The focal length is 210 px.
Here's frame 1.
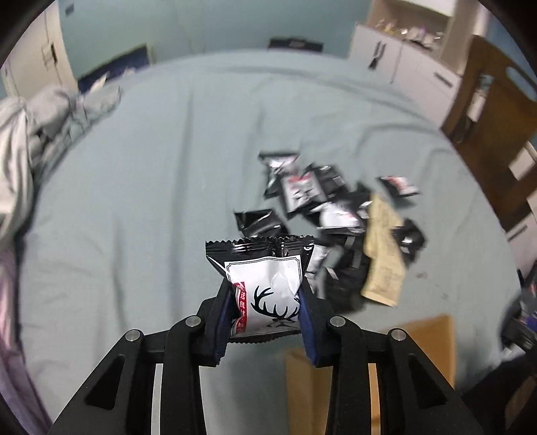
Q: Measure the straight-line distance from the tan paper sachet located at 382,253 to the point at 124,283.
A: around 31.6 cm
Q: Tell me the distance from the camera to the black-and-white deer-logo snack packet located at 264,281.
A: around 10.9 cm
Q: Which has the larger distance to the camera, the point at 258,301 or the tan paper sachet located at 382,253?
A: the tan paper sachet located at 382,253
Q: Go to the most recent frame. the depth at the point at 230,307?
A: around 9.5 cm
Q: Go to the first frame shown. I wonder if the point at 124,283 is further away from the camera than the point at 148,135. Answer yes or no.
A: no
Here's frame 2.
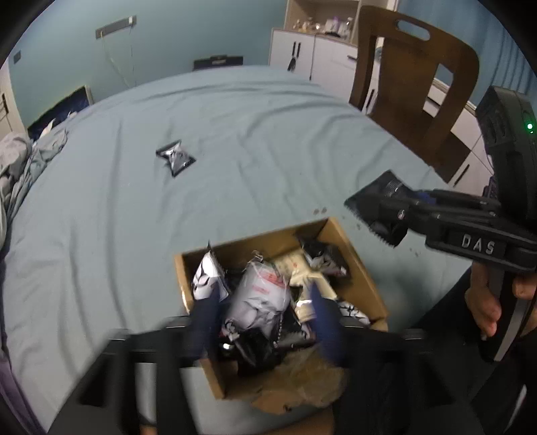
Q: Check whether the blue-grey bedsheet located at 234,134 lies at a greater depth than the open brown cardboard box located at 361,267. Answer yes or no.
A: yes
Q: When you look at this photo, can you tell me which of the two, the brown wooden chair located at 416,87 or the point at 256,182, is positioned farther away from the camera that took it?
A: the brown wooden chair located at 416,87
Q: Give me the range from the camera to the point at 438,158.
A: around 46.8 cm
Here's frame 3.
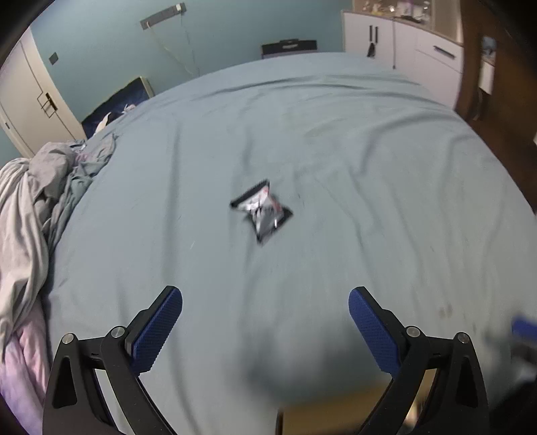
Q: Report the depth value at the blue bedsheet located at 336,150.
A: around 30.1 cm
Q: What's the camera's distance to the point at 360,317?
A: around 9.3 cm
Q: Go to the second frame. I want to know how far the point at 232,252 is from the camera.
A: around 20.5 cm
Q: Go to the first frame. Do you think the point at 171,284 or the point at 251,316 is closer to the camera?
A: the point at 251,316
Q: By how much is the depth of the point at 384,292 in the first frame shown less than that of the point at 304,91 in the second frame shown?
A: 40.9 cm
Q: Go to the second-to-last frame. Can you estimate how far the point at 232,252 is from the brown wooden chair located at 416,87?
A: around 72.0 cm
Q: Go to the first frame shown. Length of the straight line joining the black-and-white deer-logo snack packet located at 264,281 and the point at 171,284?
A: around 14.9 cm
